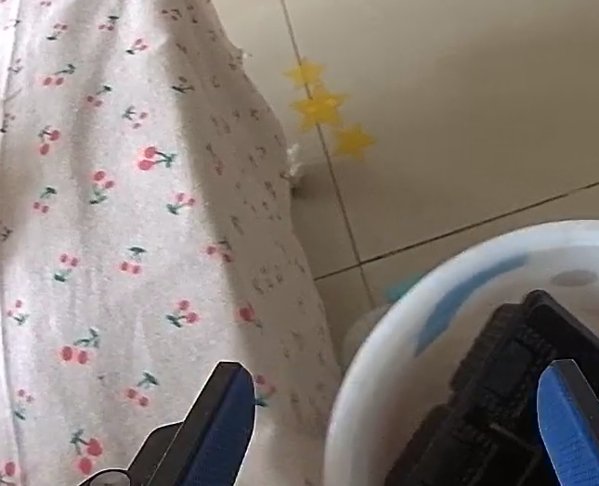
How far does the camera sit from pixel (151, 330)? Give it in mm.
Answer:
approximately 216 mm
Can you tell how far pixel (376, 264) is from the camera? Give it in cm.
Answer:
approximately 52.9 cm
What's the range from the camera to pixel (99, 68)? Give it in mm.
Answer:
approximately 280 mm
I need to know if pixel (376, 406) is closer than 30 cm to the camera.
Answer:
yep
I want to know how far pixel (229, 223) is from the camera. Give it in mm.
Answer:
approximately 242 mm
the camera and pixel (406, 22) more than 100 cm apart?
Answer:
nope
